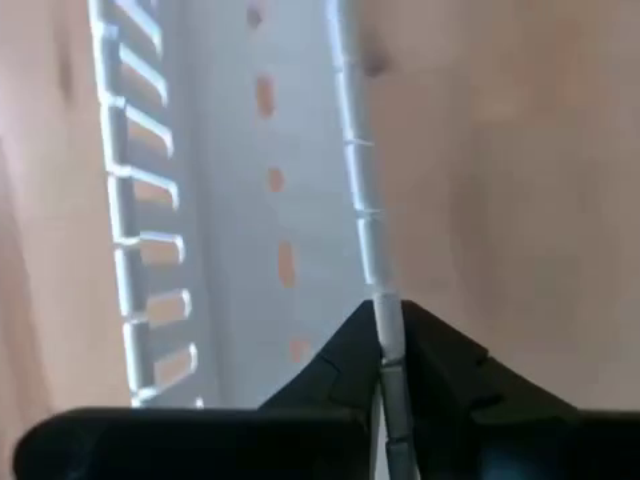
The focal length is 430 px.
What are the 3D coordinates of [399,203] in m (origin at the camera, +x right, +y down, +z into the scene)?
(0.026, -0.012, 0.142)

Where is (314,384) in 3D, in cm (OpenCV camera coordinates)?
(-0.1, 2.1, 6.3)

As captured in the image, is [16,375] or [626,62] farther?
[16,375]

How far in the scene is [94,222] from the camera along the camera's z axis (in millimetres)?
169

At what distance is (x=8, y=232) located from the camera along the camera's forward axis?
0.585 ft

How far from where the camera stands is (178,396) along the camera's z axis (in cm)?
16.2

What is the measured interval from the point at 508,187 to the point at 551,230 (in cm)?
1.9

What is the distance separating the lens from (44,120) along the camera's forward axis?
0.17 metres

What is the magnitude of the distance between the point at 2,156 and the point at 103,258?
0.06m

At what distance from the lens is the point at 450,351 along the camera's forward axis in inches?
2.86

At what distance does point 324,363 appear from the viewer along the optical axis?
0.07m

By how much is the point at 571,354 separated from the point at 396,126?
0.09 m

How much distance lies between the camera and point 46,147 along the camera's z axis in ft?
0.56

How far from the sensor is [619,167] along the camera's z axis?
4.98 inches

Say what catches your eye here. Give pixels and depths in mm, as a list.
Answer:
- white slotted channel [223,200]: 156 mm

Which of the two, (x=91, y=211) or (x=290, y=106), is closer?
(x=290, y=106)

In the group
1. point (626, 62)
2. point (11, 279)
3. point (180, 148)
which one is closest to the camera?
point (626, 62)

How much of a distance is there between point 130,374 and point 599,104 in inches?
7.07
